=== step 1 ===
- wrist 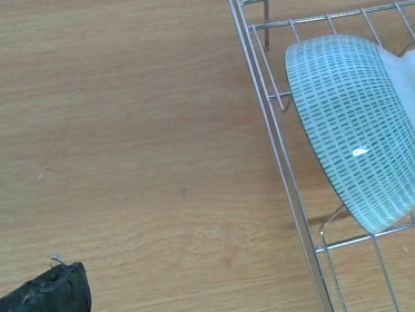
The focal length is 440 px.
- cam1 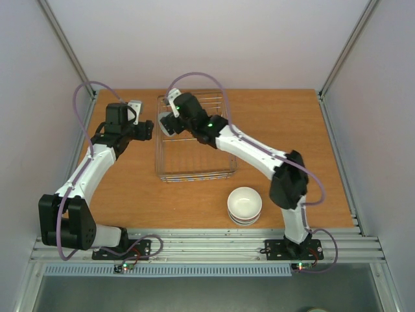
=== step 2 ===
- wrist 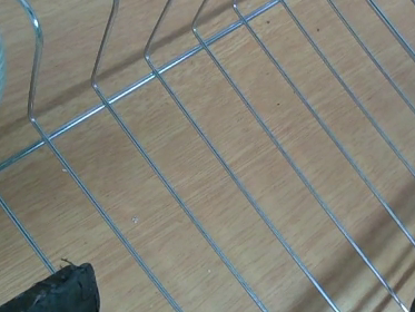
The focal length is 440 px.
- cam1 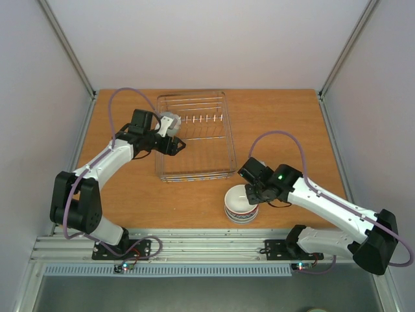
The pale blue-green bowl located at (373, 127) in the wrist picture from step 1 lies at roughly 183 millimetres from the camera.
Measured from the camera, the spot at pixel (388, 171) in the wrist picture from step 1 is 187 millimetres away.
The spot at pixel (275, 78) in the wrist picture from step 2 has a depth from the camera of 268 millimetres.
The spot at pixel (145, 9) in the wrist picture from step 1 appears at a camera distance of 369 millimetres.
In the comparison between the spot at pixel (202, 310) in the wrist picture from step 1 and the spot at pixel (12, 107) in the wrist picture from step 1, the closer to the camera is the spot at pixel (202, 310) in the wrist picture from step 1.
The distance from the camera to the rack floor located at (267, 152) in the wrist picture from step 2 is 255 millimetres.
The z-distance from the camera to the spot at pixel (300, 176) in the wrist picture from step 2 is 235 millimetres.
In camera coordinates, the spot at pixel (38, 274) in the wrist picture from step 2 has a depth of 214 millimetres.
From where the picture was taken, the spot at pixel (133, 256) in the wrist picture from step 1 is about 291 millimetres away.
